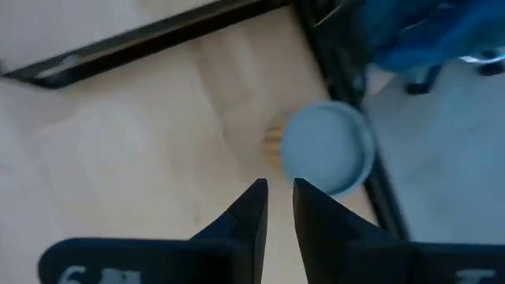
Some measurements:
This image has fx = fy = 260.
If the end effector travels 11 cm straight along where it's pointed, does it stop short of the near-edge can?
no
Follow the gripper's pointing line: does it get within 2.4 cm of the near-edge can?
no
